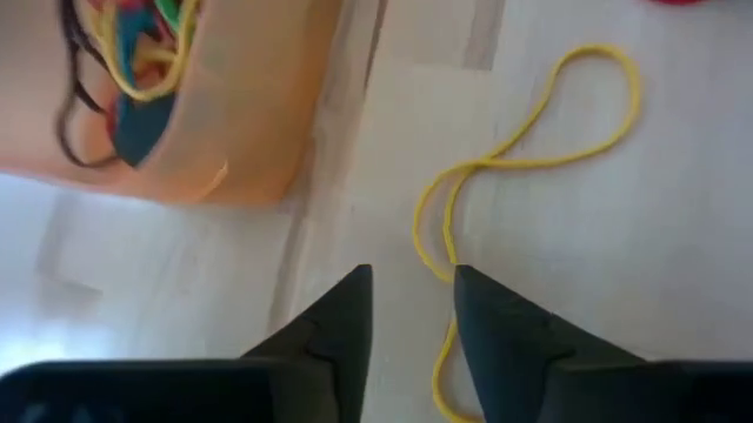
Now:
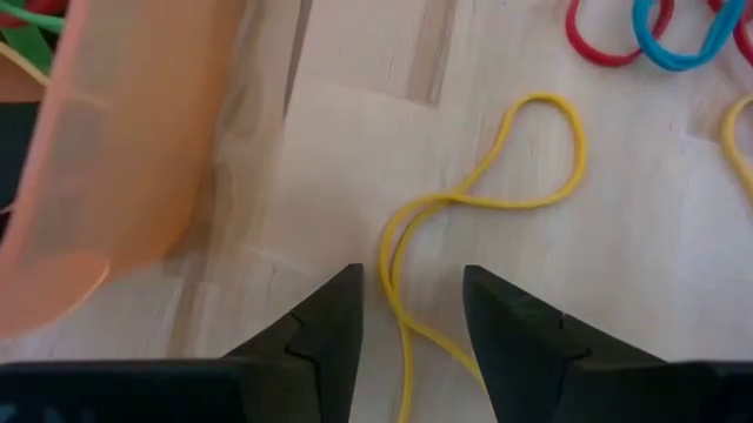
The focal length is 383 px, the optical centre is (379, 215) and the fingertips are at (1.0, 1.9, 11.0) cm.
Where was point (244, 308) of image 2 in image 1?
[333, 237]
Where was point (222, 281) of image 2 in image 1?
[318, 217]
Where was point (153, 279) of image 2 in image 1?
[270, 214]
